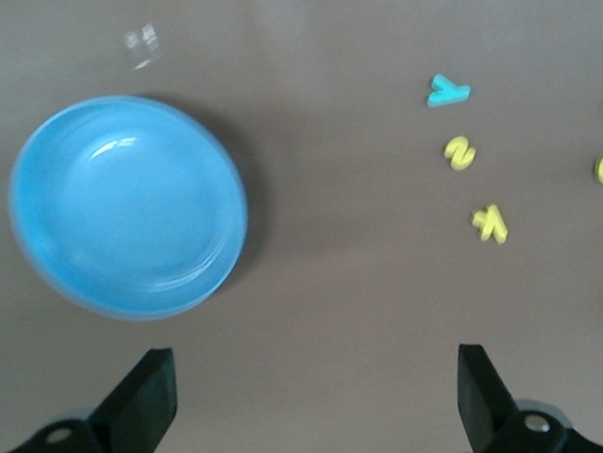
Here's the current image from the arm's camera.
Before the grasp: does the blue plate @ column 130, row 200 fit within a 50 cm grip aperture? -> Yes.
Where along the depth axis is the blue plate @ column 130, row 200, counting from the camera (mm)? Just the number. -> 425
